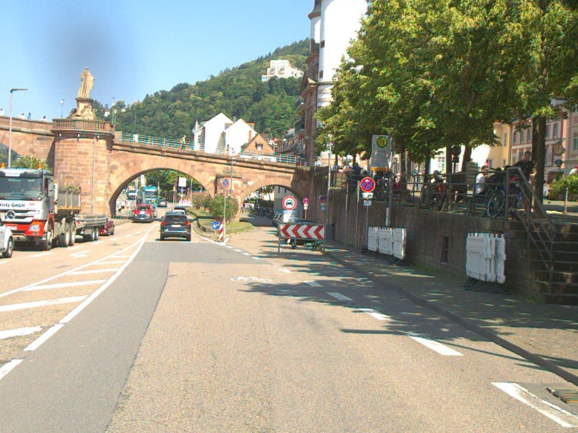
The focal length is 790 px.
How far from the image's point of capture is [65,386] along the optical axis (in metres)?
6.74

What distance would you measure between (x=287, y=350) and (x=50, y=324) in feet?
11.3

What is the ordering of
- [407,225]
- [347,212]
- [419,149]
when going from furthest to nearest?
1. [419,149]
2. [347,212]
3. [407,225]

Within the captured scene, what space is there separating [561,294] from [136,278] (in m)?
8.73

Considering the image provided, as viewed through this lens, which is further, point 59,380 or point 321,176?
point 321,176

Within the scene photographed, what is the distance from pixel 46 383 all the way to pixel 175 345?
93.6 inches

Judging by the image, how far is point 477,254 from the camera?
16.7 meters

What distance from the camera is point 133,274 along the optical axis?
18.6m

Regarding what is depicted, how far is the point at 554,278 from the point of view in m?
14.3

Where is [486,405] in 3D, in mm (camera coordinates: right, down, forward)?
(1580, 1448, 6454)

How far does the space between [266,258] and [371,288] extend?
10.1 meters

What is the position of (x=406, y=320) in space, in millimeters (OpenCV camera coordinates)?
(1680, 1433, 11535)

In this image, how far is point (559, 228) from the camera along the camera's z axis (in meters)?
15.9

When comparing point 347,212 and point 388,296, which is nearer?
point 388,296

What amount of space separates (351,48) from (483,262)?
19364 mm

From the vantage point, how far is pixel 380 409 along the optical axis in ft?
20.9

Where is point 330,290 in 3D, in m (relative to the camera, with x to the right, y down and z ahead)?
(0.82, 1.41, 15.93)

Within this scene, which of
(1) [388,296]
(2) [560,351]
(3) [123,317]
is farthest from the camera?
(1) [388,296]

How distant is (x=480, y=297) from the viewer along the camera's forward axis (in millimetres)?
13867

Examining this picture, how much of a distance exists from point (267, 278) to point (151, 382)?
11315 millimetres

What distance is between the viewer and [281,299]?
14.0 meters

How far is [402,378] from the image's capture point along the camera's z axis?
24.3 feet

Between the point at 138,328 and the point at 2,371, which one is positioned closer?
the point at 2,371
